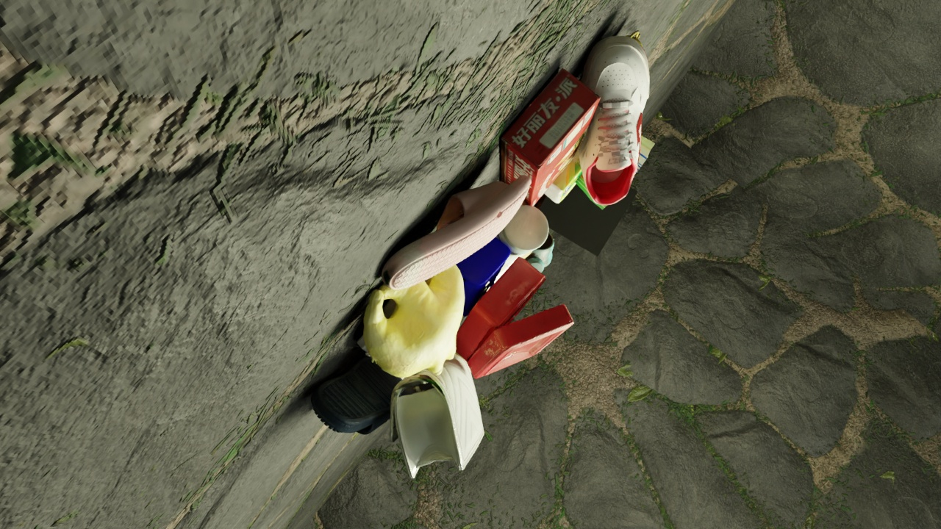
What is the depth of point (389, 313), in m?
0.90
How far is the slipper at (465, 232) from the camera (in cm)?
78.1
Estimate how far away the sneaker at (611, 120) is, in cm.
90.0
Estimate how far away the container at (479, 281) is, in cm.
97.8
